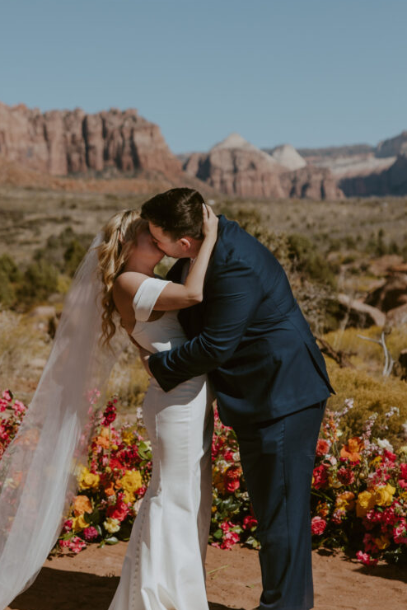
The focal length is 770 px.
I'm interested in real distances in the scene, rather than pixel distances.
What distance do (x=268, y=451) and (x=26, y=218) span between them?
37.3m

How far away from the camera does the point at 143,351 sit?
3.83m

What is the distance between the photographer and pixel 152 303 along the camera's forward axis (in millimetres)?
3503

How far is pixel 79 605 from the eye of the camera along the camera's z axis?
4273mm

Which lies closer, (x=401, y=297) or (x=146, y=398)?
(x=146, y=398)

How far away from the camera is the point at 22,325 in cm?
1222

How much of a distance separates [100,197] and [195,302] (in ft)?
172

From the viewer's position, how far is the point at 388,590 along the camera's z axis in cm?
452

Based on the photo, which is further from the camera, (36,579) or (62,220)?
(62,220)

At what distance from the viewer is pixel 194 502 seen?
3.68 metres

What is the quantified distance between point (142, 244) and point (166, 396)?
0.73 m

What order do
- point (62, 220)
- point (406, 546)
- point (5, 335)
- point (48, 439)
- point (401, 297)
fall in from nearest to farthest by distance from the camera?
1. point (48, 439)
2. point (406, 546)
3. point (5, 335)
4. point (401, 297)
5. point (62, 220)

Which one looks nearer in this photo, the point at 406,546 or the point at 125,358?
the point at 406,546

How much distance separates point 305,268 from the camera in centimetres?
1567

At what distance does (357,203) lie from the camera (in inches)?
2240

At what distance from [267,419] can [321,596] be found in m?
1.56

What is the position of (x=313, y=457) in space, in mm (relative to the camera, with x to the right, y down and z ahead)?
(525, 726, 3669)

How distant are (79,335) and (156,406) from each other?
23.4 inches

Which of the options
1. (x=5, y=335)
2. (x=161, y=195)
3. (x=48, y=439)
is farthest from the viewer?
(x=5, y=335)

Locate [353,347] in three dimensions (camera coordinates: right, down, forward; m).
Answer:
(2.11, 0.60, 10.88)

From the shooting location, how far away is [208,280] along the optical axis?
3451 mm

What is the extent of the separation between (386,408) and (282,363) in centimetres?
346

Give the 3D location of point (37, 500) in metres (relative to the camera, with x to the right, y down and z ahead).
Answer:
(-0.87, 1.02, 3.96)
